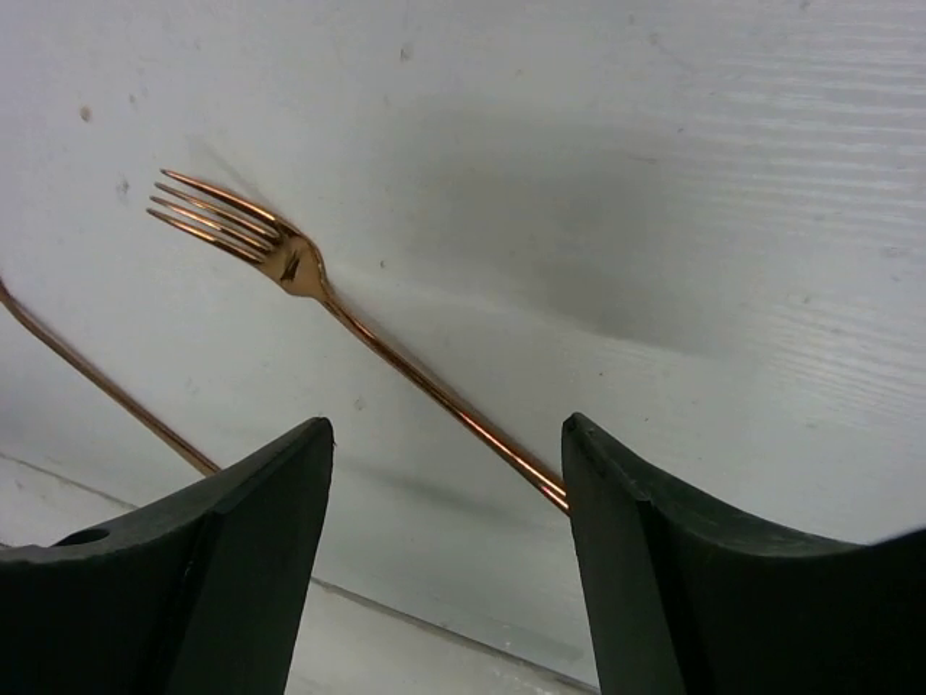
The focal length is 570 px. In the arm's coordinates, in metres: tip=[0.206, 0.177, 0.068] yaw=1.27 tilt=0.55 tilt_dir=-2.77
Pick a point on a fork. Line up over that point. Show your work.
Fork: pixel (220, 217)
Going straight down, the gripper lands at: (499, 352)
Error right in the image ≈ -0.101 m
Error up in the image ≈ 0.039 m
Image right, in the arm's axes = (cos(yaw), sin(yaw)) = (cos(1.27), sin(1.27)) = (0.296, 0.955)
Image up, in the arm's axes = (-sin(yaw), cos(yaw)) = (-0.955, 0.296)
Move = error right × image right + error up × image up = -0.101 × (0.296, 0.955) + 0.039 × (-0.955, 0.296) = (-0.067, -0.085) m
Goal = tip + move = (0.206, 0.177) + (-0.067, -0.085) = (0.139, 0.092) m
Distance to move = √((-0.067)² + (-0.085)²) = 0.108 m
Lined up before the move (within 0.02 m)? 0.108 ≥ 0.02, so no
